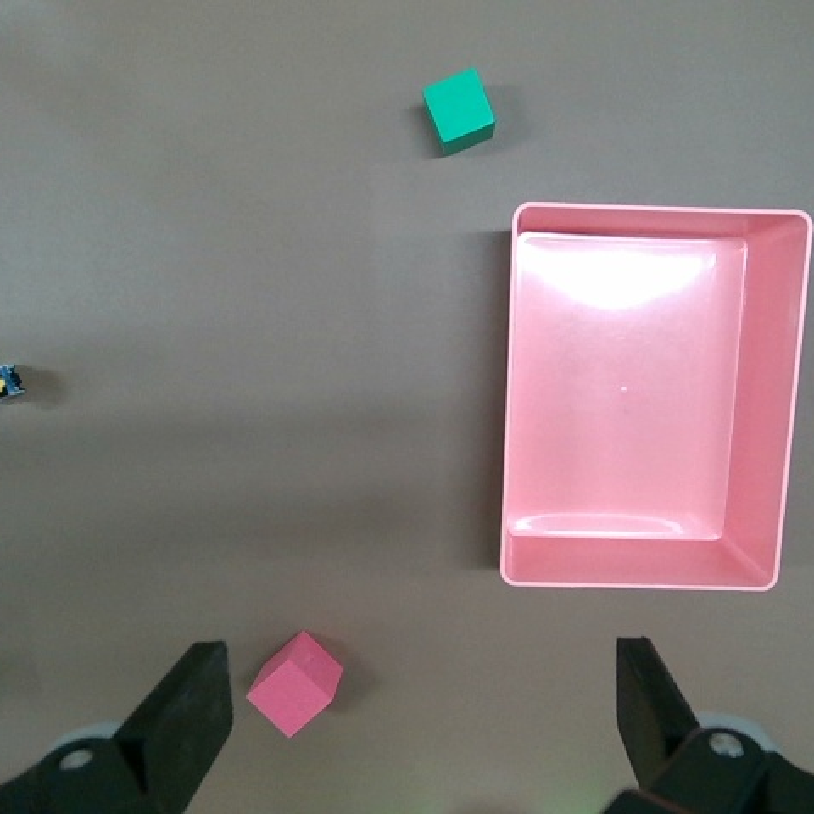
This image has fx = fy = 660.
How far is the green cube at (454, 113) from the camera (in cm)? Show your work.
Actual size ≈ 4.9 cm
Edge pixels: (433, 122), (487, 101)
Size in the image = √((487 - 433)² + (122 - 101)²) = 58 px
Distance from the camera = focal length × actual size / size in the image = 660 × 4.9 / 58 = 55.8 cm
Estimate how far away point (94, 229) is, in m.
0.625
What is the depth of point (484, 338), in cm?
63.7
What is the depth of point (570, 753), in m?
0.704
